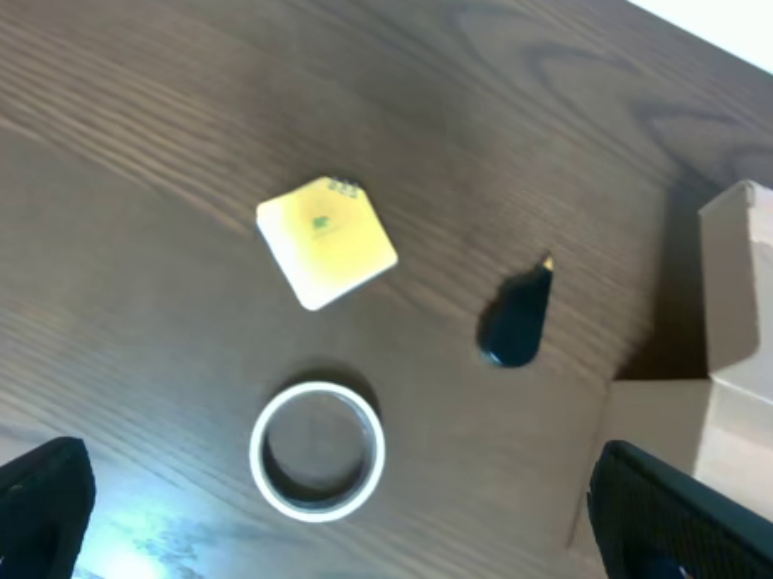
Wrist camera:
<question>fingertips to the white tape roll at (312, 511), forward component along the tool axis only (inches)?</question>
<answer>roughly 7.2 in</answer>
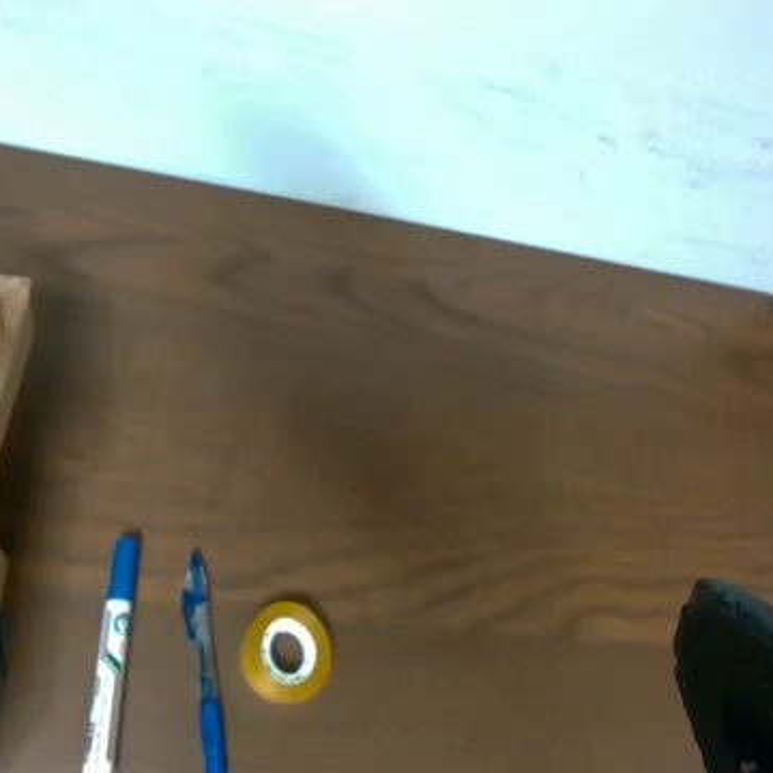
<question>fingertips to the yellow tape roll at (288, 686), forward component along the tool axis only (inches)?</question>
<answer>roughly 9.1 in</answer>
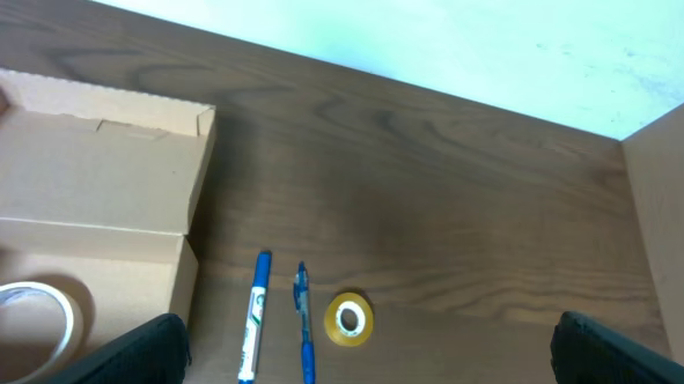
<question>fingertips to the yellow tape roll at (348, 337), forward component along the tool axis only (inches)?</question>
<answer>roughly 9.6 in</answer>
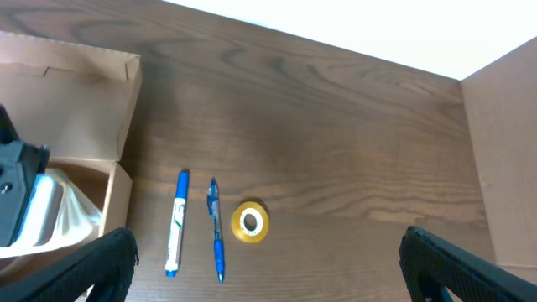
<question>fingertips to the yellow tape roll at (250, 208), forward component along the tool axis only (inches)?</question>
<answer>roughly 10.2 in</answer>
